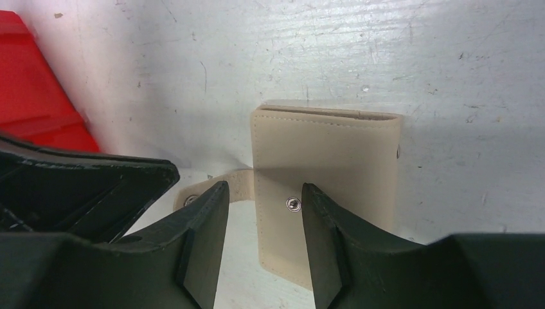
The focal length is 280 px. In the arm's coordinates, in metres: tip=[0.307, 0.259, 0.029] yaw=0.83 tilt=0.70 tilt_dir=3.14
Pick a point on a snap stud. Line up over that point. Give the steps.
Snap stud: at (293, 203)
Where the gripper would land: (276, 178)
Offset right in the image: about 0.011 m
Offset up in the image: about -0.013 m
Image right, in the arm's axes = (cos(yaw), sin(yaw)) = (cos(0.83), sin(0.83)) = (0.675, 0.738)
Image up, in the arm's axes = (-sin(yaw), cos(yaw)) = (-0.738, 0.675)
Move = offset right * image right + offset up * image up = 0.011 * (0.675, 0.738) + (-0.013) * (-0.738, 0.675) = (0.017, -0.001) m
Goal = tip + move = (0.307, 0.259) + (0.017, -0.001) = (0.324, 0.258) m
Distance to move = sqrt(0.017^2 + (-0.001)^2) = 0.017 m
Lined up to begin with (within 0.02 m)? 0.017 < 0.02, so yes
